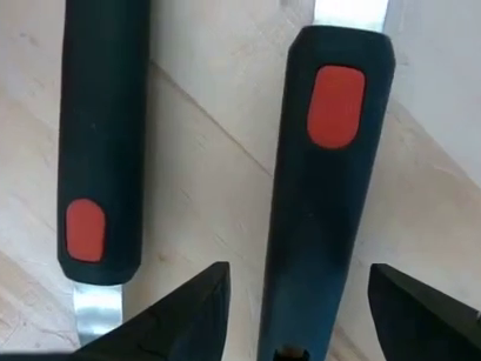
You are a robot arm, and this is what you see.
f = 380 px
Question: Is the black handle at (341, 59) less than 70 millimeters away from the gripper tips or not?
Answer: Yes

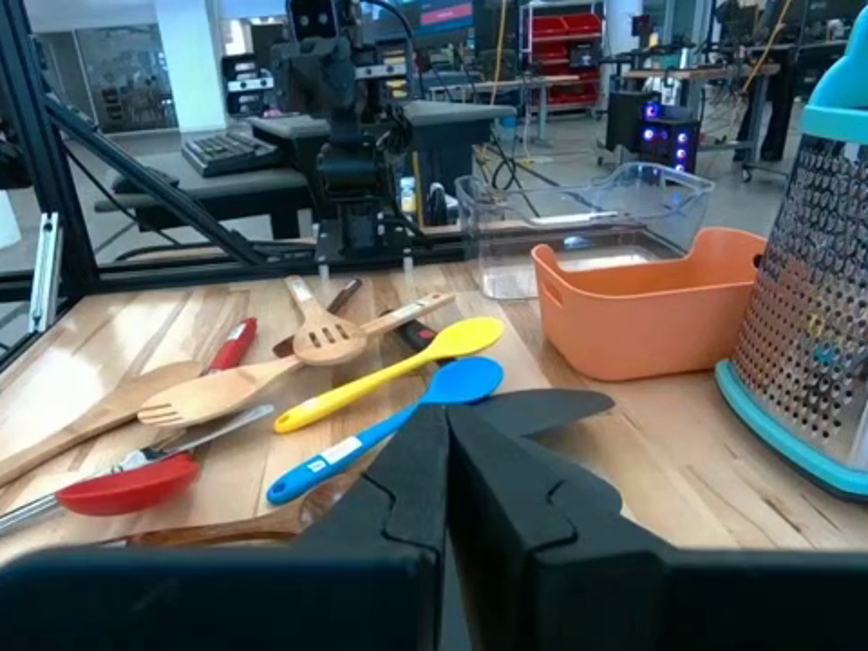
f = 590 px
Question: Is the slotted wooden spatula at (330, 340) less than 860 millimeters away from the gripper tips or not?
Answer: Yes

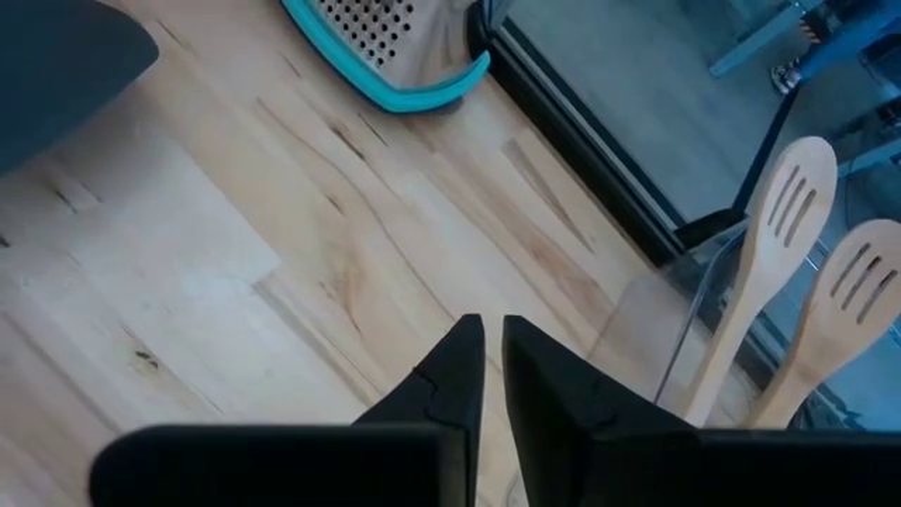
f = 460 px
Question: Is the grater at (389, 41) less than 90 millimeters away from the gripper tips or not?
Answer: No

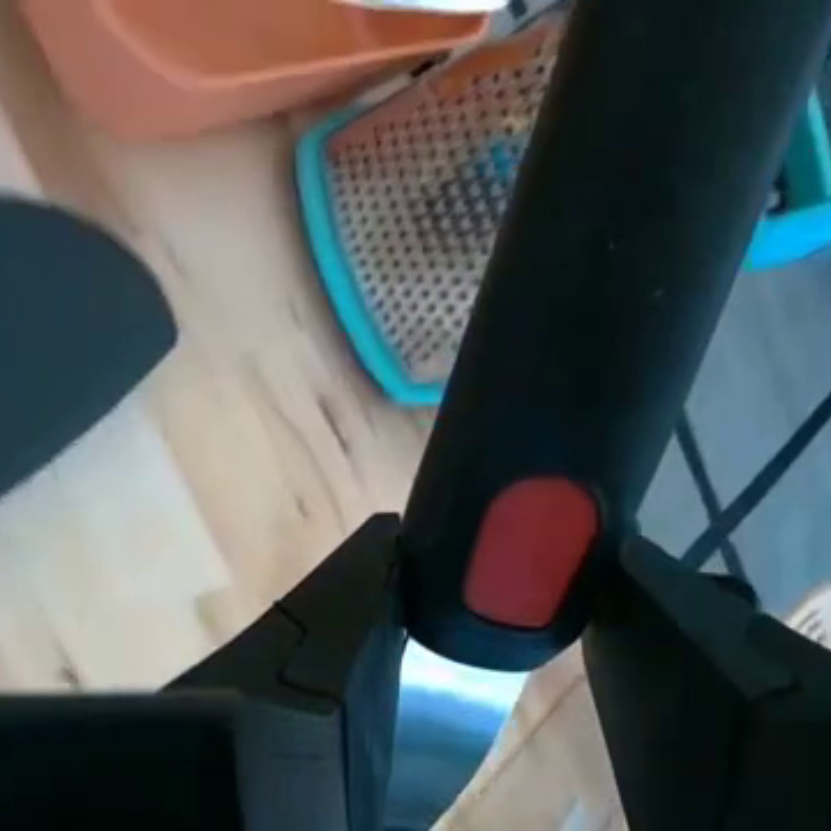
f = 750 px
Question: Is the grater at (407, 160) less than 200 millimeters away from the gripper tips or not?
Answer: No

